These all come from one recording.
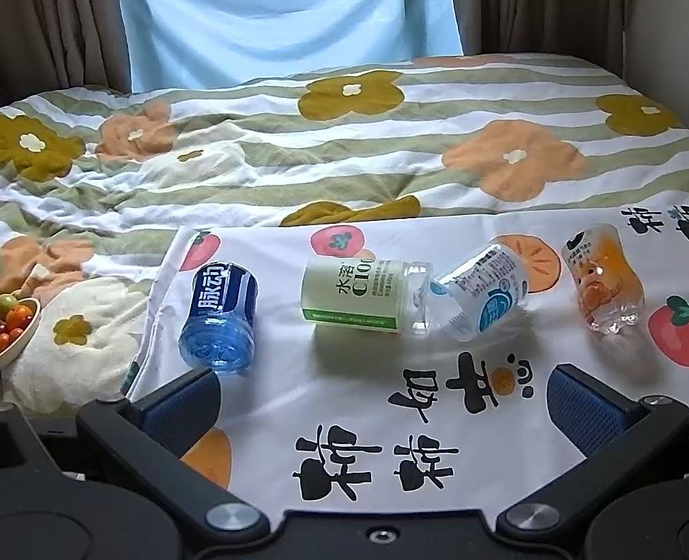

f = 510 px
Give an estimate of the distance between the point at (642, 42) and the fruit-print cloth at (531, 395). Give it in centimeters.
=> 138.0 cm
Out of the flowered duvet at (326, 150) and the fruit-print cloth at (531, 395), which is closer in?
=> the fruit-print cloth
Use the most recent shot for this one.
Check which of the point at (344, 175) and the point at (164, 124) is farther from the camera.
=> the point at (164, 124)
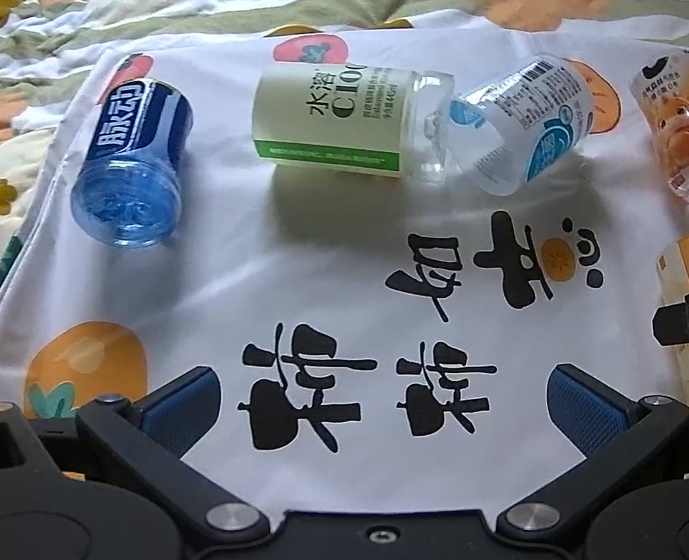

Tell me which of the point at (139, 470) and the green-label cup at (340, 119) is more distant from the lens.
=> the green-label cup at (340, 119)
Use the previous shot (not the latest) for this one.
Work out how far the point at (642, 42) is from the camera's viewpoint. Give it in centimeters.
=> 121.7 cm
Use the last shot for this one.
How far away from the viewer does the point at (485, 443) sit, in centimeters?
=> 21.6 cm
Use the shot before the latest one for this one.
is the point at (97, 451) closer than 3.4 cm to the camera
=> no
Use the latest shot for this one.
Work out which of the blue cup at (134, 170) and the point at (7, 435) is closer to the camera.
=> the point at (7, 435)
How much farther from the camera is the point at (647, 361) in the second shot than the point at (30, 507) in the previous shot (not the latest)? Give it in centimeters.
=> 16.4 cm
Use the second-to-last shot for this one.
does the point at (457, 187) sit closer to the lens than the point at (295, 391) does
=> no
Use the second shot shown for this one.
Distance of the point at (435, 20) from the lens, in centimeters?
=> 66.6 cm
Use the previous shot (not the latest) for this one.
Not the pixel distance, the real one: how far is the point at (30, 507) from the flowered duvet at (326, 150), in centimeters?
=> 104.5 cm
